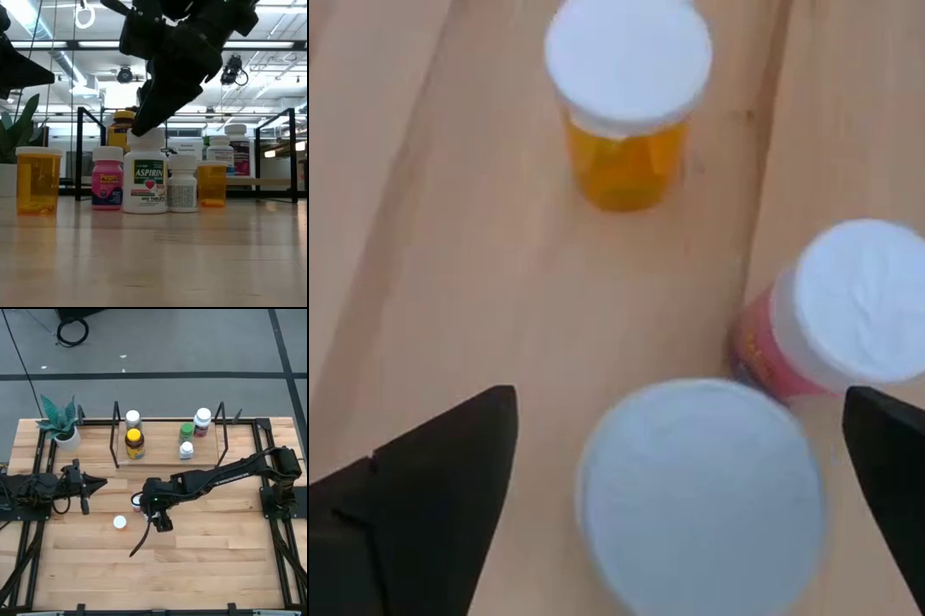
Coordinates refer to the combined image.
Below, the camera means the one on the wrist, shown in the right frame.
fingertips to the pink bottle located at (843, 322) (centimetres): 4.1
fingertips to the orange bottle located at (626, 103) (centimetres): 8.3
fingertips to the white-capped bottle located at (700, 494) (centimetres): 1.9
